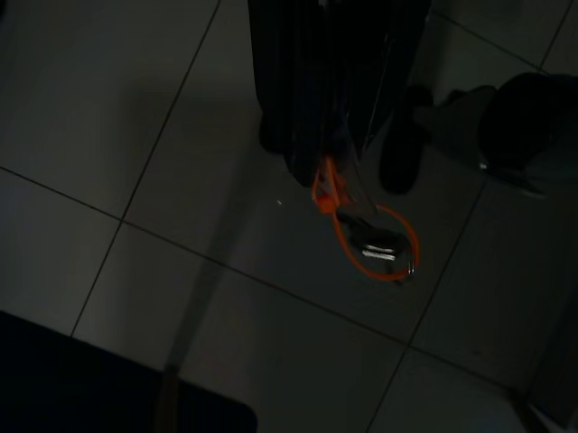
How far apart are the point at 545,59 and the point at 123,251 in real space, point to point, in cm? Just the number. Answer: 88.5
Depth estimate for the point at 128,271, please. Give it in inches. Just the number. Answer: 27.4
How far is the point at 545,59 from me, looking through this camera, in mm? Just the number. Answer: 691
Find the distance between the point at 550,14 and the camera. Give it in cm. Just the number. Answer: 69.7
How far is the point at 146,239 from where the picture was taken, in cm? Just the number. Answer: 69.2
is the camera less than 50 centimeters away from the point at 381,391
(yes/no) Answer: no
